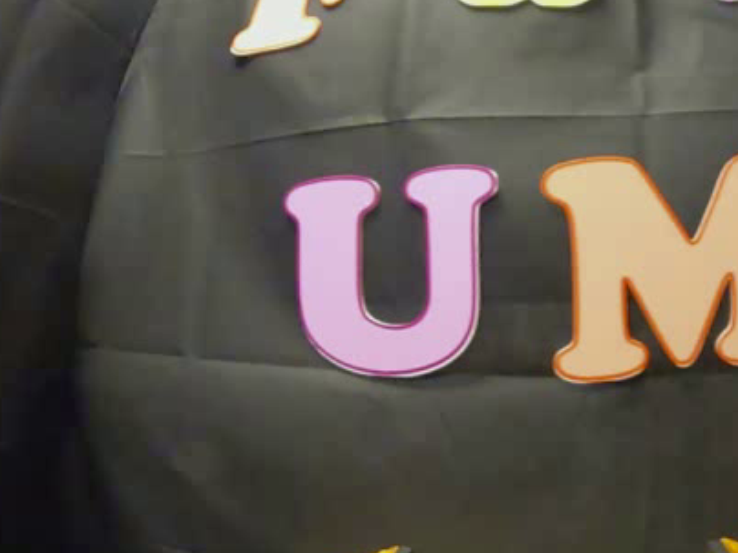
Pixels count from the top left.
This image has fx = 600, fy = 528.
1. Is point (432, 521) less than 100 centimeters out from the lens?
yes
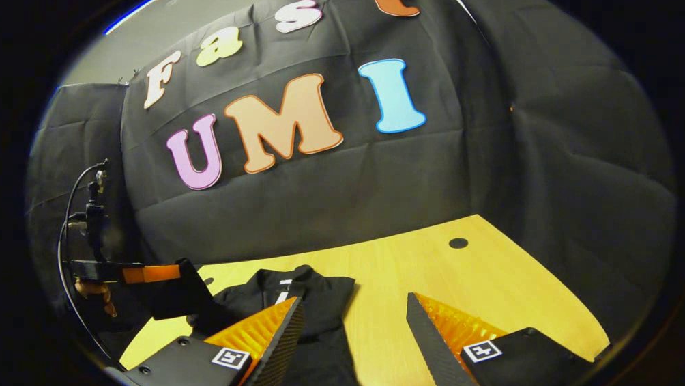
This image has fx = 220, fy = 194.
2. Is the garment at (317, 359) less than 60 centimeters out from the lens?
yes
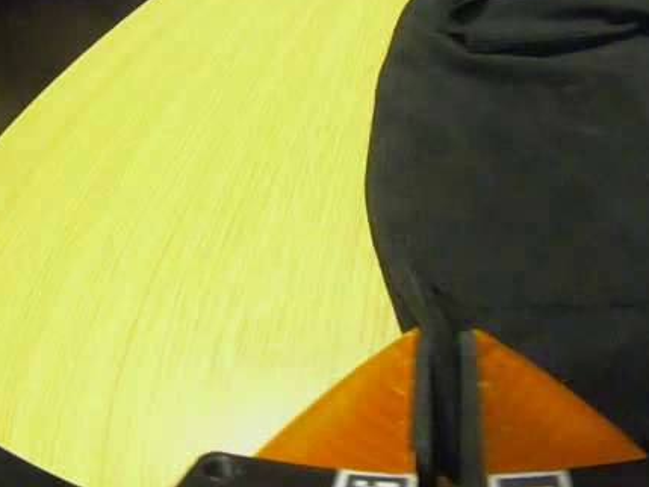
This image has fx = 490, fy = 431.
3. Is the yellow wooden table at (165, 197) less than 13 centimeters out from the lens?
no
